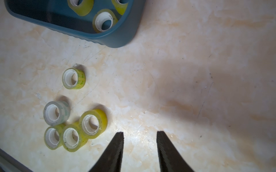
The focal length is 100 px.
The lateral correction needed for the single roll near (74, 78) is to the left.
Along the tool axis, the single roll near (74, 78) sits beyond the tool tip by 5 in.
